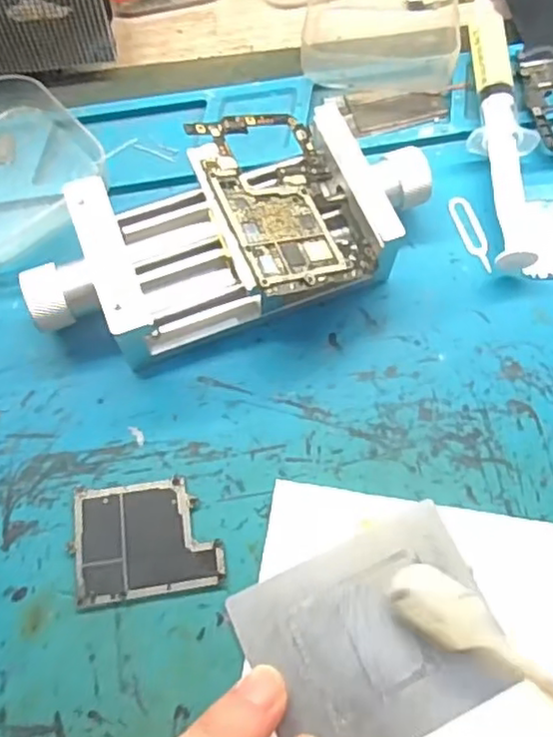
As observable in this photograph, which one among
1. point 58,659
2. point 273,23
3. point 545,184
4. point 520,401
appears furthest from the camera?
point 273,23

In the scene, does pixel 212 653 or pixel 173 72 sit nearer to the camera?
pixel 212 653

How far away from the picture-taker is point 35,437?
0.705ft

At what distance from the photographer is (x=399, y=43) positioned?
27.3 cm

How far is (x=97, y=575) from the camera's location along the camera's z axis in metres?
0.199

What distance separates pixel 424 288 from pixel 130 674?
0.508 feet

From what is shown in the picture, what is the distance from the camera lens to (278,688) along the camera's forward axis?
18.3 centimetres

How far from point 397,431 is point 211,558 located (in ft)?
0.233

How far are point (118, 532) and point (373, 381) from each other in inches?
3.71

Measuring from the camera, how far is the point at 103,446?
0.702ft

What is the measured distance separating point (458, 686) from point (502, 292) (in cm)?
12.8

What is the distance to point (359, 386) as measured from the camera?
222 mm

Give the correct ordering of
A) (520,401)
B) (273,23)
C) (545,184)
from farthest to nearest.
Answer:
(273,23) > (545,184) > (520,401)

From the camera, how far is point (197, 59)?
27.4 centimetres

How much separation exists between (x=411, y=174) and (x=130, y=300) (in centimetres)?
10.5

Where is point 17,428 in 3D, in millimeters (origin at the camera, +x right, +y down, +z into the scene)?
(-83, 19, 215)

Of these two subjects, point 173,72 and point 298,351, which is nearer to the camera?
point 298,351

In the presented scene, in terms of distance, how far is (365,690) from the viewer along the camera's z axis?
190mm

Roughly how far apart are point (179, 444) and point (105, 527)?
3.3 cm

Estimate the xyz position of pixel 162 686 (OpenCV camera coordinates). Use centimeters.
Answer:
(-3.2, 8.9, 19.2)

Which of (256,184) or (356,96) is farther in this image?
(356,96)

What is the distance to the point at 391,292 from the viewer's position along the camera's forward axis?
0.769ft

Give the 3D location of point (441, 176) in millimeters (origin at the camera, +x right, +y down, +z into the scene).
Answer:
(64, -75, 252)
